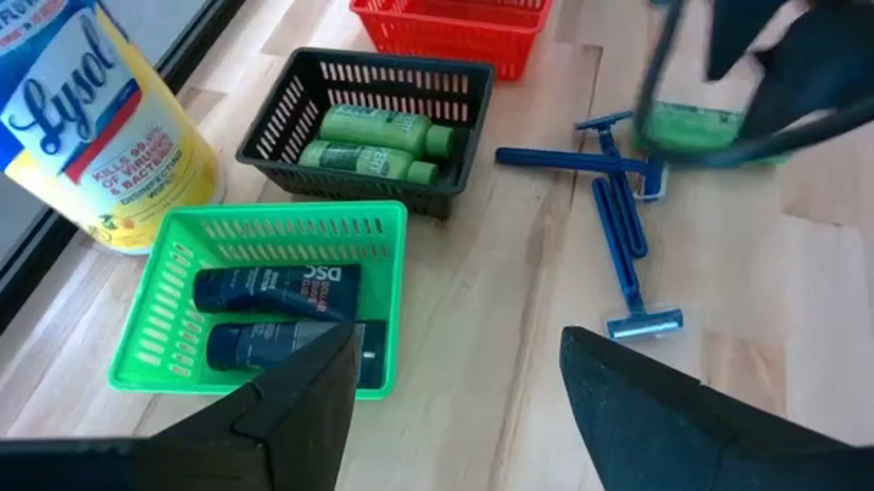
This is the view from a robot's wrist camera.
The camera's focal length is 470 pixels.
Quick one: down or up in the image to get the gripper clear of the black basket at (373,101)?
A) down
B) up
A
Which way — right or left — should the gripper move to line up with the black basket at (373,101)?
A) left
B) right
A
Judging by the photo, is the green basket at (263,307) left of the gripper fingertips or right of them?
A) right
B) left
B
